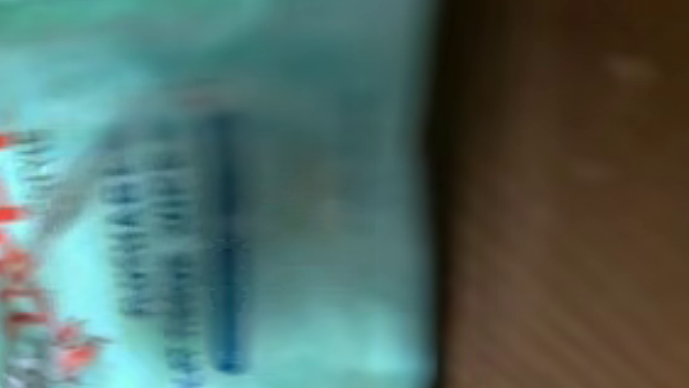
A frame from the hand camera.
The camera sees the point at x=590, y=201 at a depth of 5.5 in.
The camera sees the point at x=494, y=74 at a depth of 5.3 in.
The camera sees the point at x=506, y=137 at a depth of 5.4 in.
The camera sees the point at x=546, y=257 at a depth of 5.7 in.
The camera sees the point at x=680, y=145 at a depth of 5.3 in.
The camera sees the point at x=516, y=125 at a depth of 5.4 in.
